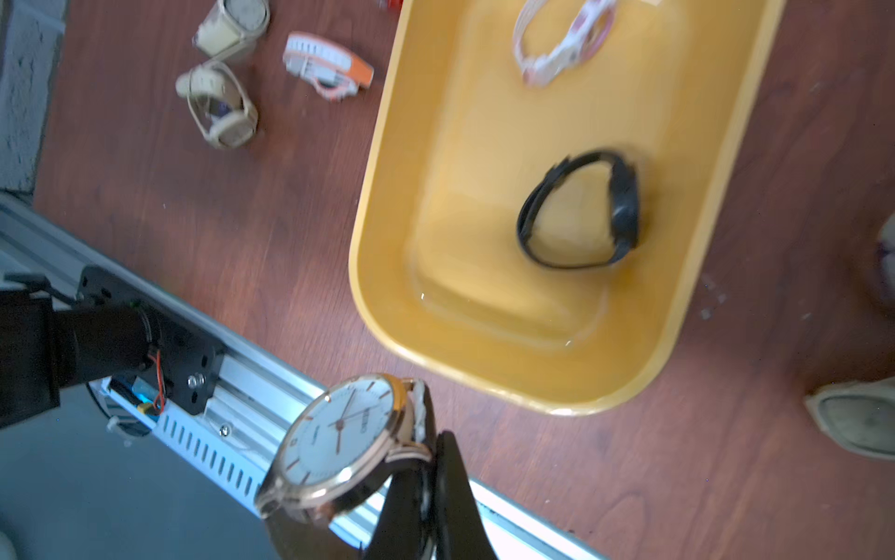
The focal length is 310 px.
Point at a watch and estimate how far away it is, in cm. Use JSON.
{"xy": [340, 465], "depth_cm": 7.0}
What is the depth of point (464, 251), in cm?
22.5
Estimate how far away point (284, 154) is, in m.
0.267
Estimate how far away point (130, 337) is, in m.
0.282
